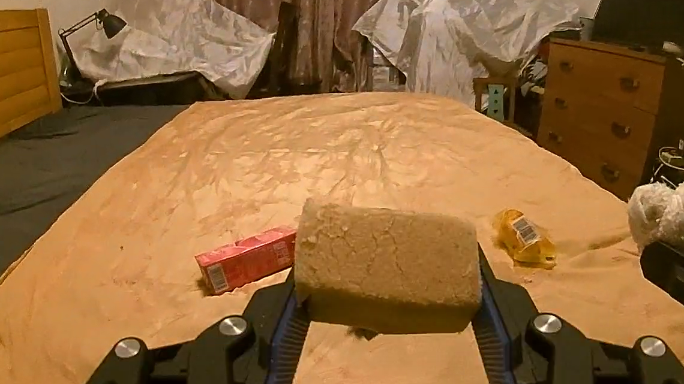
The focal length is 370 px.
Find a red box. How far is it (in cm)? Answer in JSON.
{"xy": [249, 259], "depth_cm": 39.4}
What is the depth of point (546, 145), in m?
1.879
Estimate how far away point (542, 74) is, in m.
1.932
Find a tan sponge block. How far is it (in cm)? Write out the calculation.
Pixel: (376, 269)
Opposite edges: (294, 260), (479, 282)
Span in pixels = √((479 - 294)² + (282 - 260)²) = 186 px
Actual span ≈ 4.9 cm
Distance from the camera = focal length × actual span / span in pixels = 370 × 4.9 / 186 = 9.7 cm
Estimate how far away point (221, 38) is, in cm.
201.7
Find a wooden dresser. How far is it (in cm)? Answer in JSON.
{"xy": [616, 105], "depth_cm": 132.7}
